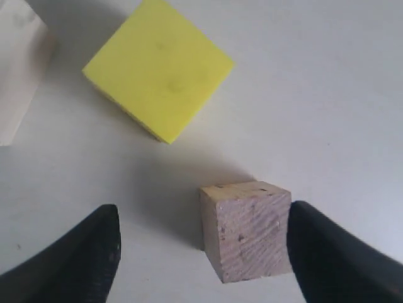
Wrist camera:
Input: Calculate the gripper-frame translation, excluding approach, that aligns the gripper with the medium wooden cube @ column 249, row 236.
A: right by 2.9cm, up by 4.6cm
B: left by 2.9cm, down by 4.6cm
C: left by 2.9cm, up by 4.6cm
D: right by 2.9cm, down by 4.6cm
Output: D: right by 2.9cm, down by 4.6cm
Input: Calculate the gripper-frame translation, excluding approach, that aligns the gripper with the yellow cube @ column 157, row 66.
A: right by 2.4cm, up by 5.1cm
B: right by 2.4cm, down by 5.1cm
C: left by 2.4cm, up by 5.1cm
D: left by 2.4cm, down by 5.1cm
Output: C: left by 2.4cm, up by 5.1cm
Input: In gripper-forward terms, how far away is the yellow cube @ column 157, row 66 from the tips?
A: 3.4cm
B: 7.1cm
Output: B: 7.1cm
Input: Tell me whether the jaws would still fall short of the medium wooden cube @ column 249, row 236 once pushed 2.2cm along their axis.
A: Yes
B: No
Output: A: Yes
